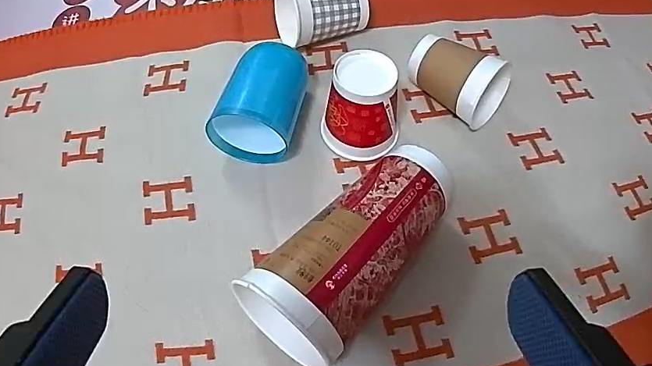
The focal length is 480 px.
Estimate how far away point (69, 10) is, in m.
0.599
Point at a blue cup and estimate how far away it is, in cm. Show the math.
Location: (250, 124)
Edges: (236, 158), (291, 48)
Apparent size = sqrt((291 - 236)^2 + (158 - 48)^2) = 123 px
Actual size ≈ 11.4 cm
Distance = focal length * actual size / apparent size = 480 * 11.4 / 123 = 44.5 cm
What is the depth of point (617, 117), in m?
0.462
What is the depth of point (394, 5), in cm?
57.5
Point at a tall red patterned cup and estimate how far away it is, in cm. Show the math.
Location: (358, 120)
Edges: (359, 160), (361, 50)
Apparent size = sqrt((361 - 359)^2 + (160 - 50)^2) = 110 px
Actual size ≈ 9.9 cm
Distance = focal length * actual size / apparent size = 480 * 9.9 / 110 = 43.2 cm
